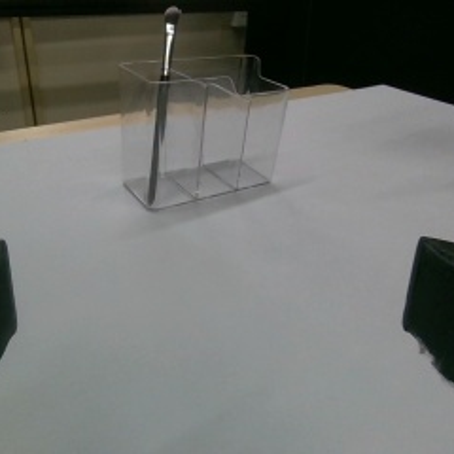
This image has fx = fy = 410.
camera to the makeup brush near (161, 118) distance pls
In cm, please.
Depth: 28.5 centimeters.

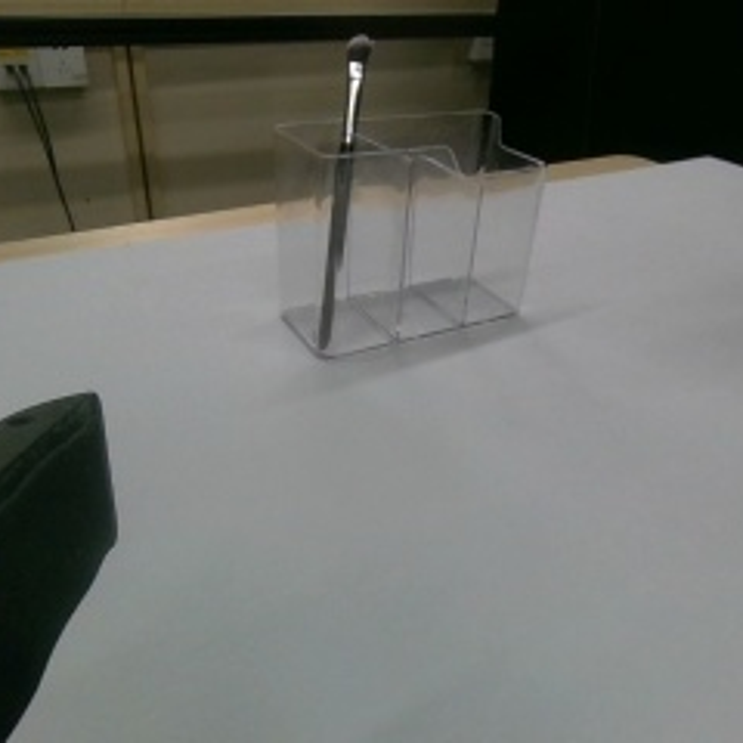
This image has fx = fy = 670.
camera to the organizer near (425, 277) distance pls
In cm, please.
Depth: 33.4 centimeters.

